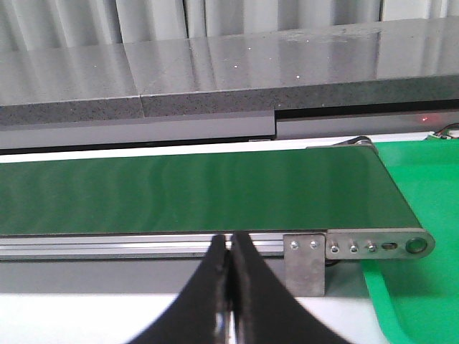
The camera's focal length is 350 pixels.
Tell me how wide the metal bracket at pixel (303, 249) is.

3.3 centimeters

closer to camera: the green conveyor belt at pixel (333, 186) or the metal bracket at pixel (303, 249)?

the metal bracket

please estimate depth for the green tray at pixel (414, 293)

30.6 centimeters

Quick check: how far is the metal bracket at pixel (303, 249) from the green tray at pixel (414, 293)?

10.7 centimeters

